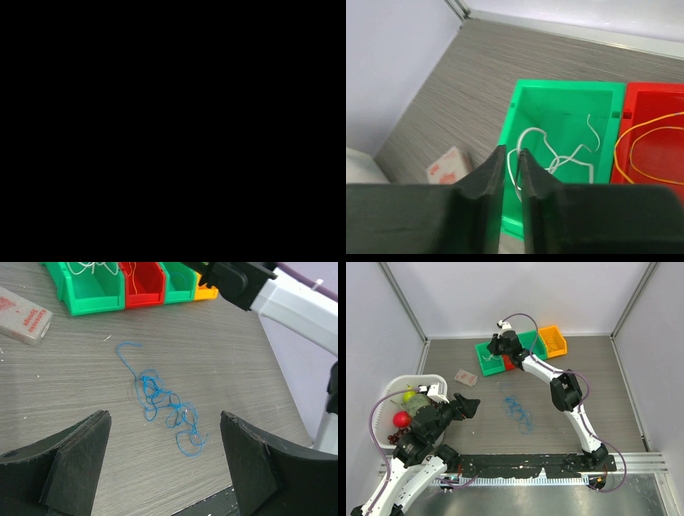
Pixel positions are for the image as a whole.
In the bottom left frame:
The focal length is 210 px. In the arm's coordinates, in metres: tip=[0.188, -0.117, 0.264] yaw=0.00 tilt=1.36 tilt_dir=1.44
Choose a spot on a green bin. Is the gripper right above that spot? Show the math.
Green bin: pixel (90, 304)
Going straight down, the gripper lands at: (89, 457)
Offset right in the image ≈ -0.053 m
Offset up in the image ≈ 0.282 m
Image right, in the arm's axes = (cos(yaw), sin(yaw)) = (cos(0.00), sin(0.00)) = (1.000, 0.000)
Image up, in the arm's axes = (-sin(yaw), cos(yaw)) = (0.000, 1.000)
Move = offset right × image right + offset up × image up = -0.053 × (1.000, 0.000) + 0.282 × (0.000, 1.000) = (-0.053, 0.282) m
New position = tip + move = (0.188, -0.117) + (-0.053, 0.282) = (0.135, 0.165) m
Length of the move = √((-0.053)² + 0.282²) = 0.287 m
Lined up (within 0.02 m)? 0.287 ≥ 0.02, so no
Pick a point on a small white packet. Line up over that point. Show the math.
Small white packet: pixel (23, 319)
Going straight down, the gripper lands at: (89, 457)
Offset right in the image ≈ -0.146 m
Offset up in the image ≈ 0.208 m
Image right, in the arm's axes = (cos(yaw), sin(yaw)) = (cos(0.00), sin(0.00)) = (1.000, 0.000)
Image up, in the arm's axes = (-sin(yaw), cos(yaw)) = (0.000, 1.000)
Move = offset right × image right + offset up × image up = -0.146 × (1.000, 0.000) + 0.208 × (0.000, 1.000) = (-0.146, 0.208) m
New position = tip + move = (0.188, -0.117) + (-0.146, 0.208) = (0.042, 0.091) m
Length of the move = √((-0.146)² + 0.208²) = 0.254 m
Lined up before moving (within 0.02 m)? 0.254 ≥ 0.02, so no
